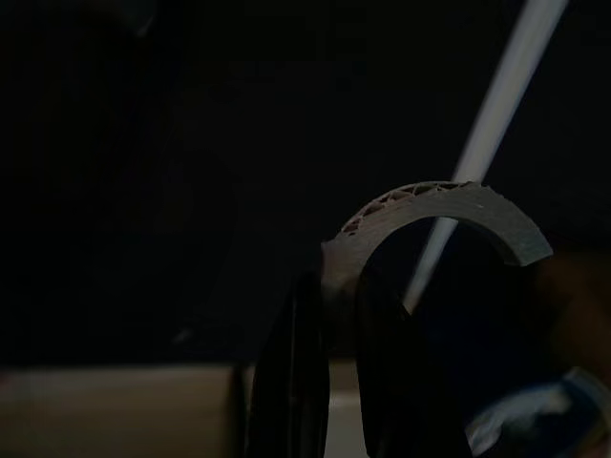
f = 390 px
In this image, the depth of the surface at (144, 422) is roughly 832 millimeters.
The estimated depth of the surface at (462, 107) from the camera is 477 millimeters.
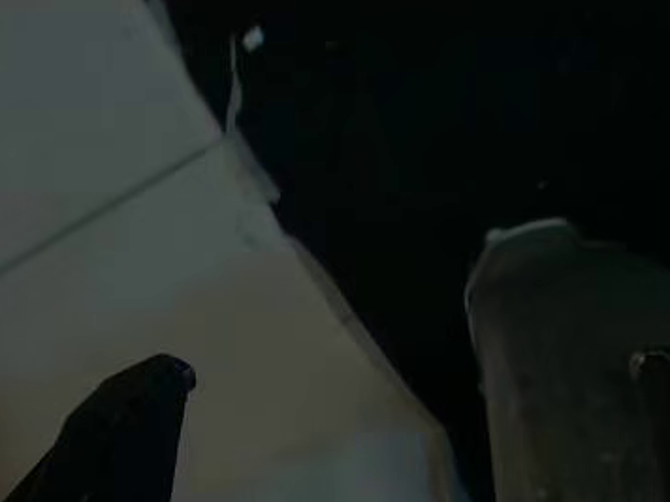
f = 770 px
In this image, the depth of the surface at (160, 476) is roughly 97 millimeters.
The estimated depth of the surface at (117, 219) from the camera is 623 millimeters.
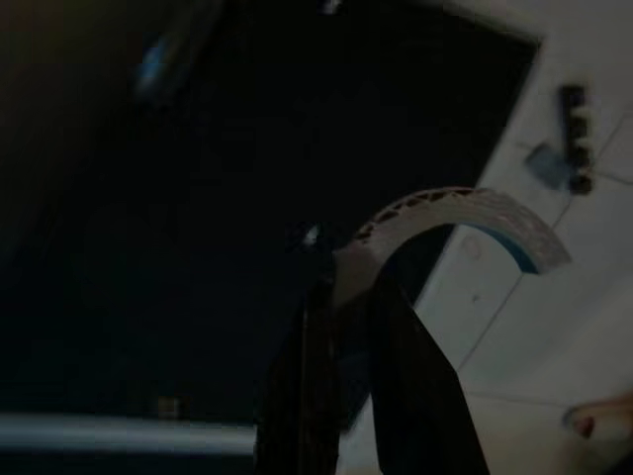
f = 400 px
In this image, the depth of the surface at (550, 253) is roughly 101 millimeters.
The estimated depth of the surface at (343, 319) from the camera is 91 millimeters.
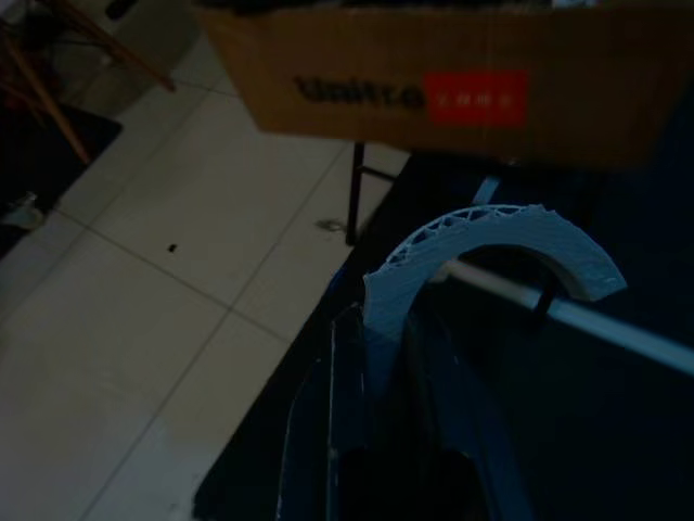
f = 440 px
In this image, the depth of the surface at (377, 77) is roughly 412 millimeters.
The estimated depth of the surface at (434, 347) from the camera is 76 millimeters.
